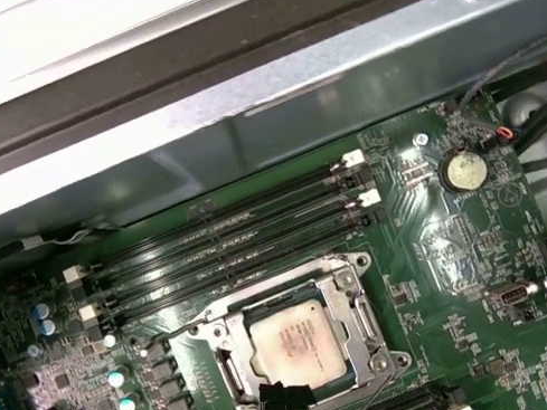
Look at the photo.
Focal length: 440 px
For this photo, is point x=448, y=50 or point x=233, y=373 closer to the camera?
point x=448, y=50
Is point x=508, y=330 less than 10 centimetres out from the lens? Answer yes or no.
no
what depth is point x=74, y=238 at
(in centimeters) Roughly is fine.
~21 centimetres
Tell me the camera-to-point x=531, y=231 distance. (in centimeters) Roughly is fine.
~23 centimetres
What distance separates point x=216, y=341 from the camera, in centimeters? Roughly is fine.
~22 centimetres
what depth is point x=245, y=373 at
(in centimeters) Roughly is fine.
~22 centimetres
